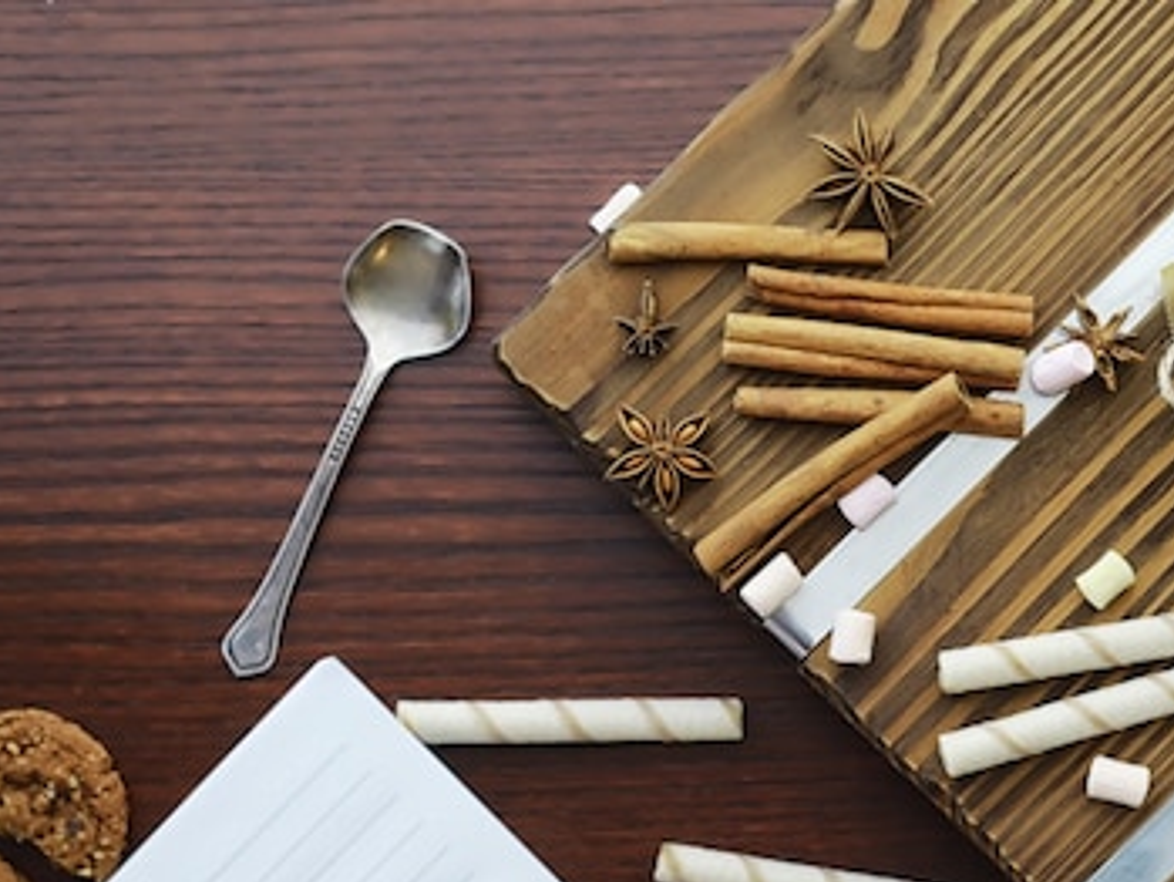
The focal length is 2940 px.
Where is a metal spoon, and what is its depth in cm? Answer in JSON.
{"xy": [395, 331], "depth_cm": 85.1}
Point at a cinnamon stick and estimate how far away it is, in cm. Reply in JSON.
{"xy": [883, 348], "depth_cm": 82.2}
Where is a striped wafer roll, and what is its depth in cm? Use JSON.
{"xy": [1115, 644], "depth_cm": 82.5}
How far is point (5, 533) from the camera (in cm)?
85.4
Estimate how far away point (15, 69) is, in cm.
85.1
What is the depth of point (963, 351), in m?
0.822
